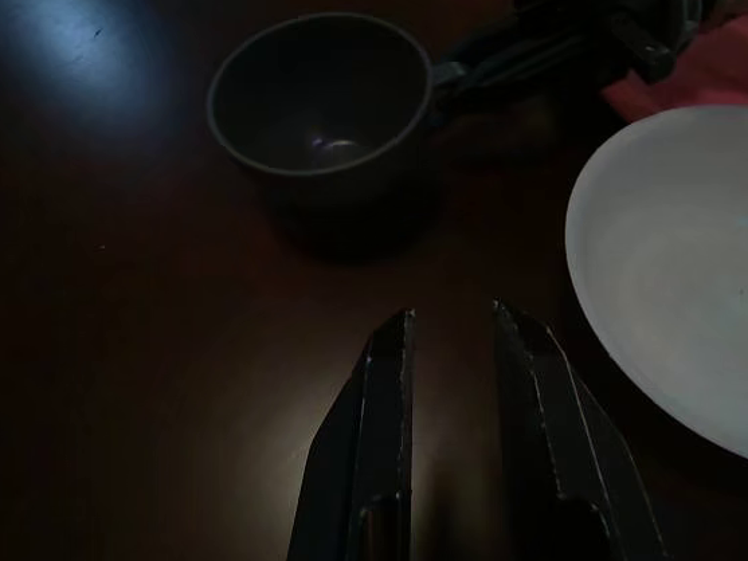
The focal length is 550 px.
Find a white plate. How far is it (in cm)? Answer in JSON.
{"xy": [717, 281], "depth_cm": 24.5}
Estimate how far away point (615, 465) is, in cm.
6.9
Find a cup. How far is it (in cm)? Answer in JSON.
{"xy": [321, 99], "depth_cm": 27.8}
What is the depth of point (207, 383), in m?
0.23
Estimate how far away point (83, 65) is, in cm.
34.1
